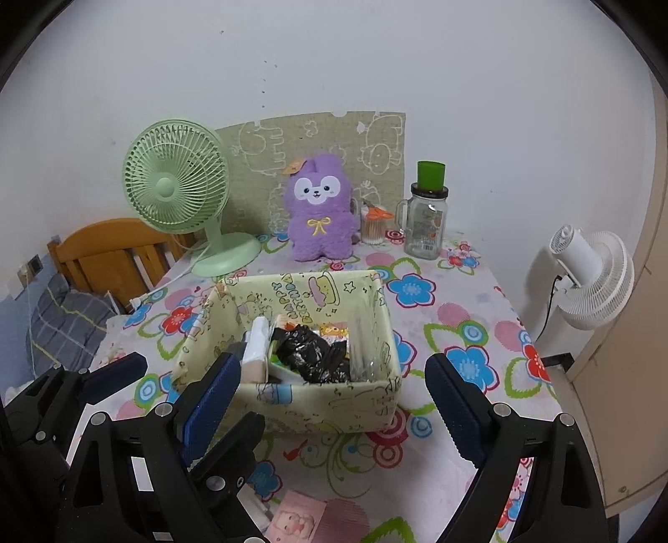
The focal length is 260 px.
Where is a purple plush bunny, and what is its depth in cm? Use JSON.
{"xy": [323, 225], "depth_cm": 47.0}
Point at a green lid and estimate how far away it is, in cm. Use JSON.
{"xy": [430, 172], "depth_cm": 39.5}
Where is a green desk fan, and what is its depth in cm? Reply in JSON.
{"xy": [175, 168], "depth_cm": 31.9}
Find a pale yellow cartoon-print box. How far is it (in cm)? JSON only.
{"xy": [314, 298], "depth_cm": 30.7}
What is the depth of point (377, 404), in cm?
18.8
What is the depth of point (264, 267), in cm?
50.1
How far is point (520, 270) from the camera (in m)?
0.630
